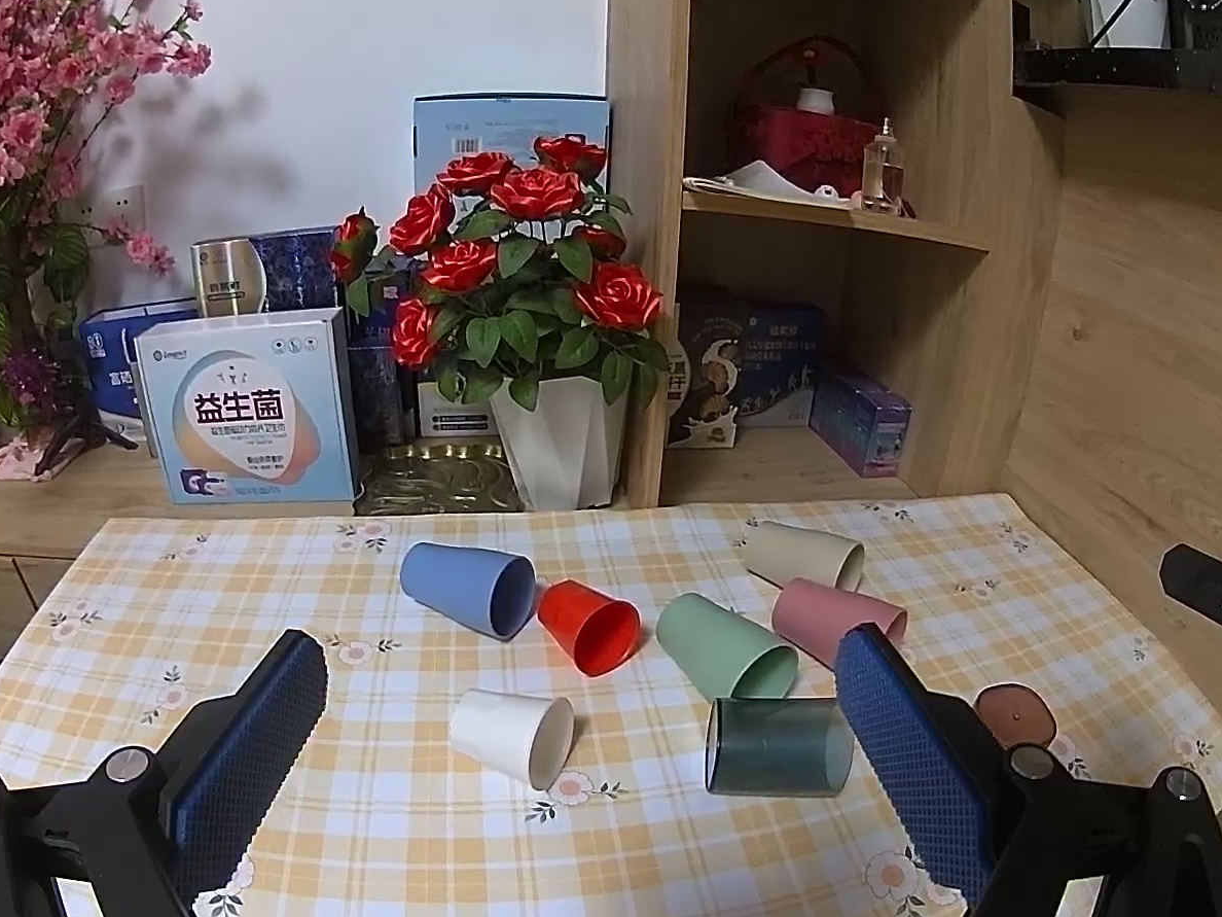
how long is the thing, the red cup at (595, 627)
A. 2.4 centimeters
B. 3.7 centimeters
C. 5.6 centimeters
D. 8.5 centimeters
D

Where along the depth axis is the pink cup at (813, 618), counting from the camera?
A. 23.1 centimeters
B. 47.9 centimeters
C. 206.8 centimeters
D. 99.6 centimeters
B

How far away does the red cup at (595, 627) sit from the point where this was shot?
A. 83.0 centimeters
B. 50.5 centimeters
B

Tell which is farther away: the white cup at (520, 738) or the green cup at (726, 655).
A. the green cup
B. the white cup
A

